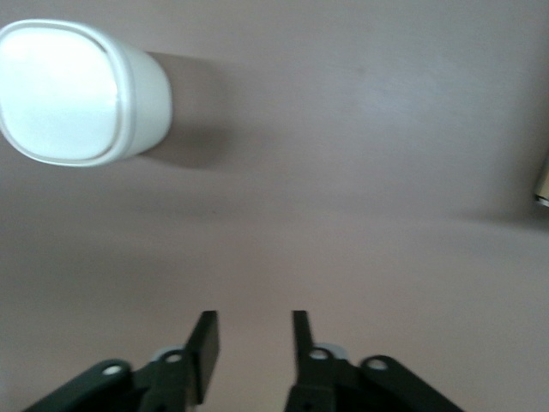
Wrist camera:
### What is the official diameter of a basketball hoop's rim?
A standard basketball rim is 18 inches, or about 46 cm, in diameter.

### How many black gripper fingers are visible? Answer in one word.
Two

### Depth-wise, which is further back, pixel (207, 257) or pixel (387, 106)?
pixel (207, 257)

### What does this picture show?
A white rounded container-like object sits on a plain, pale surface, with two black gripper fingers at the bottom and a bit of another object at the right edge.

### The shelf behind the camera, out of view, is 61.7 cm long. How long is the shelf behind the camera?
The shelf is 61.7 cm long.

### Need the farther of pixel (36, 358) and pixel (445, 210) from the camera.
pixel (36, 358)

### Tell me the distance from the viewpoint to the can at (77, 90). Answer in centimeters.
30.4cm

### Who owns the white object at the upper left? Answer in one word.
Unknown

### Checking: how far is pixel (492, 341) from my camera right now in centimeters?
50.4cm

